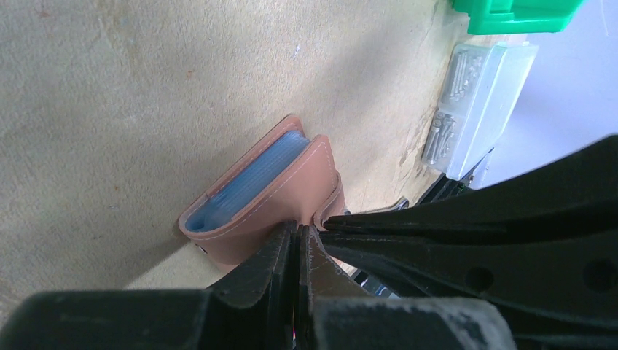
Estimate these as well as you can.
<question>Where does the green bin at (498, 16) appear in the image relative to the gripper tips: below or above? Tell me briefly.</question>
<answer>The green bin at (498, 16) appears above the gripper tips in the image.</answer>
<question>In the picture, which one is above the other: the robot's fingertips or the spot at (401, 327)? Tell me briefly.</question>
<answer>In the picture, the robot's fingertips are above the spot at (401, 327).</answer>
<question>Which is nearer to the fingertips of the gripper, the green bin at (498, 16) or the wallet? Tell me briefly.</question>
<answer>It's the wallet that's closer.</answer>
